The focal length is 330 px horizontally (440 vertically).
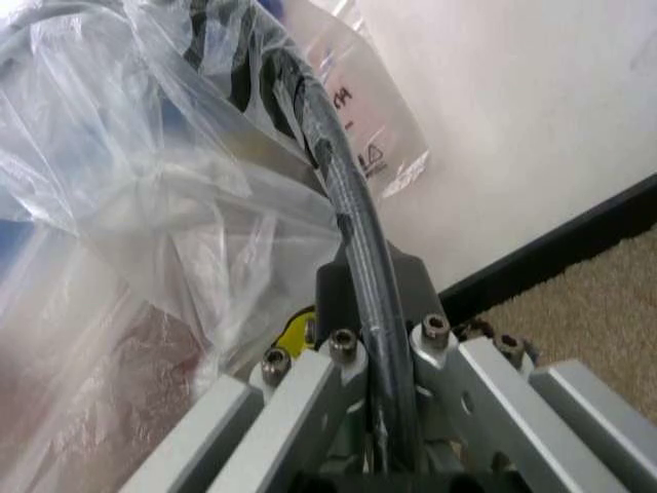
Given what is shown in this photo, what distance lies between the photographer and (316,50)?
1.165 feet

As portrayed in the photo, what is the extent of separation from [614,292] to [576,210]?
0.260 ft

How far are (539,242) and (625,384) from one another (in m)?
0.140

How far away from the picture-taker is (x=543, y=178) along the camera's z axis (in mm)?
377

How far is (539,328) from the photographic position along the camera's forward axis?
40.5 cm

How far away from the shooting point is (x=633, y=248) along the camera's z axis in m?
0.381

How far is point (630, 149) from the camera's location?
34.8 cm

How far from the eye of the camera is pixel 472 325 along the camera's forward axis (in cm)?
46.5

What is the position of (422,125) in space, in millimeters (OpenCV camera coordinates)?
(109, -104, 373)

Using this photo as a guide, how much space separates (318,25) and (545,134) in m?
0.258

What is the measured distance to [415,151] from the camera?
382mm

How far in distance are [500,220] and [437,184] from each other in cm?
8.6

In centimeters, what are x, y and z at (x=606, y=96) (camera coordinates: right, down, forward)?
(28.3, -11.5, 33.0)

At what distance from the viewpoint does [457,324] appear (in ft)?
1.575

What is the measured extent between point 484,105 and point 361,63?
0.442ft

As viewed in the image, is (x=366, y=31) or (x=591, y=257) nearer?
(x=366, y=31)

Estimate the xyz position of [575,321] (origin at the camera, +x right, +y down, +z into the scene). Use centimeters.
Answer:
(29.1, 6.3, 38.2)

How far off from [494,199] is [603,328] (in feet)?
0.504

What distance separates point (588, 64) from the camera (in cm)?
32.1

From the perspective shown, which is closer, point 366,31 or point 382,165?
point 366,31

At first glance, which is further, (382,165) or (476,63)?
(382,165)
